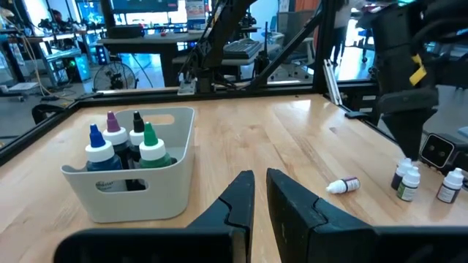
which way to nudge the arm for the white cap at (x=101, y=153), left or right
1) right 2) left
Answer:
2
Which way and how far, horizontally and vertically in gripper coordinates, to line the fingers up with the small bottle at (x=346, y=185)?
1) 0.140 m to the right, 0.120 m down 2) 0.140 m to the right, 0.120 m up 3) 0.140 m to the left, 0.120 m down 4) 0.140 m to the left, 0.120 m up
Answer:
1
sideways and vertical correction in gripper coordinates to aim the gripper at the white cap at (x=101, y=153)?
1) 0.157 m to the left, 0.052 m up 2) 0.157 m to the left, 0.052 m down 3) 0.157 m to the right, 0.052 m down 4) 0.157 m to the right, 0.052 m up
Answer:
2
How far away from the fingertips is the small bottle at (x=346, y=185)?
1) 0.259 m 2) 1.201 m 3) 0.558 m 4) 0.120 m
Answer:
1
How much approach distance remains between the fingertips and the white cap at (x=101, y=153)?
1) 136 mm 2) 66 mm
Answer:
1
